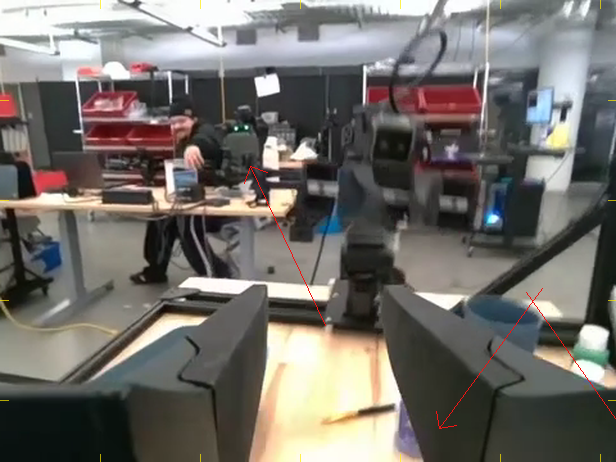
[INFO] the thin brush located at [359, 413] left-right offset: right 74 millimeters
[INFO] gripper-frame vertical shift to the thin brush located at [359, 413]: down 319 millimeters
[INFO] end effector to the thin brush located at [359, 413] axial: 300 millimeters
